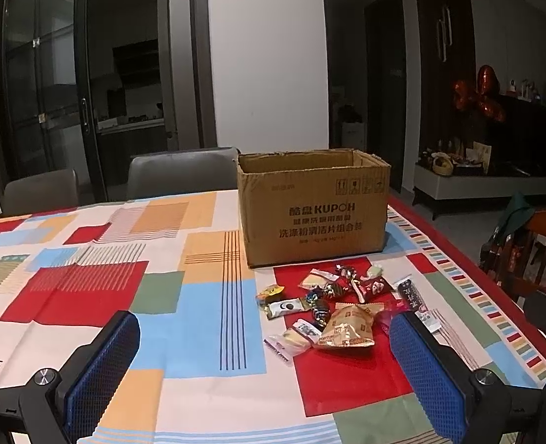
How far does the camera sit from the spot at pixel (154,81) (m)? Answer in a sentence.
From the lens, the spot at pixel (154,81) is about 3.31 meters away.

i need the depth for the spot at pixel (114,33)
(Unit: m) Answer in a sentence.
The estimated depth of the spot at pixel (114,33) from the camera is 2.81 meters.

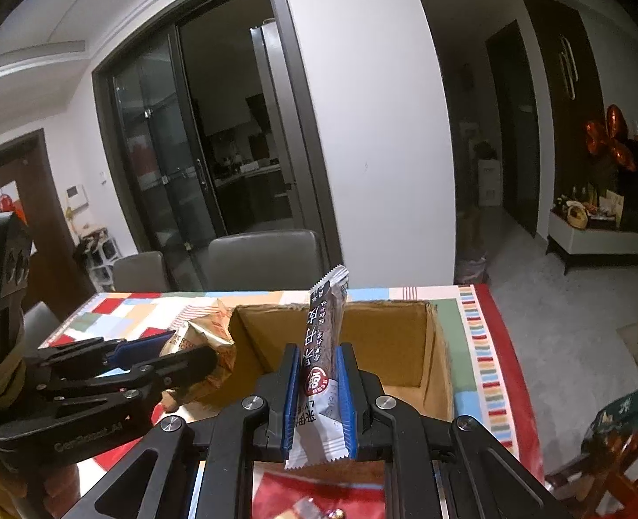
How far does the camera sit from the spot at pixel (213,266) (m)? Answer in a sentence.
From the lens, the spot at pixel (213,266) is about 0.76 meters away.

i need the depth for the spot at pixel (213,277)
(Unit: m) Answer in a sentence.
The estimated depth of the spot at pixel (213,277) from the camera is 0.76 meters.

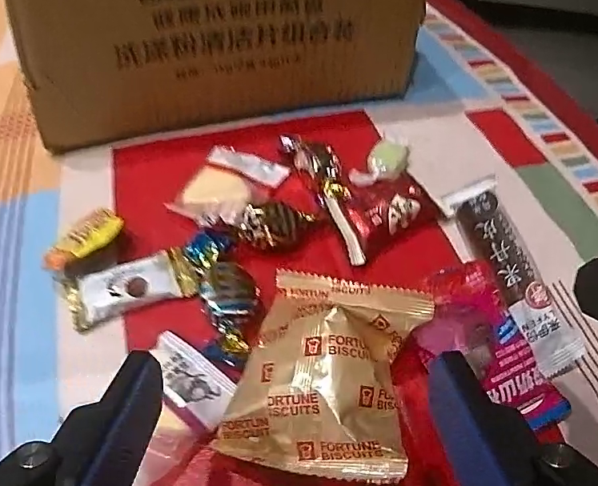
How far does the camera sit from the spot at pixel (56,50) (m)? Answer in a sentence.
From the lens, the spot at pixel (56,50) is about 0.21 meters away.

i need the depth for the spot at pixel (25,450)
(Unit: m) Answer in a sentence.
The estimated depth of the spot at pixel (25,450) from the camera is 0.07 meters.

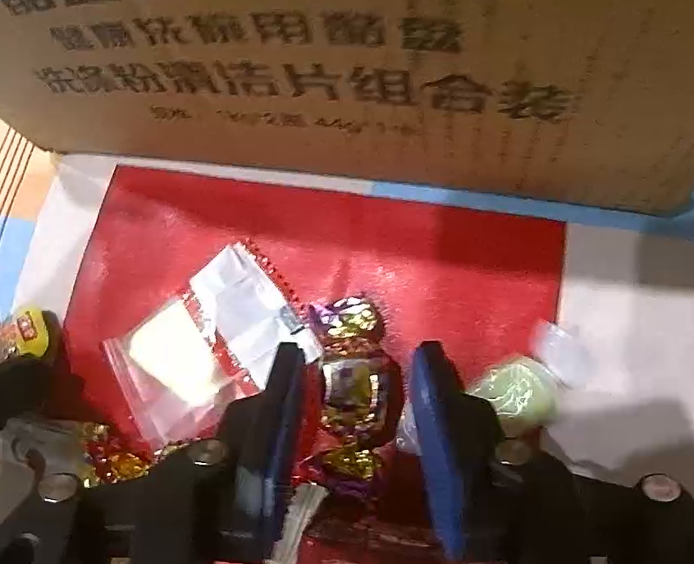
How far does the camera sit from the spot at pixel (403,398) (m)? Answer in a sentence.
From the lens, the spot at pixel (403,398) is about 0.13 meters away.

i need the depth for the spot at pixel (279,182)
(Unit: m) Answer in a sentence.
The estimated depth of the spot at pixel (279,182) from the camera is 0.16 meters.

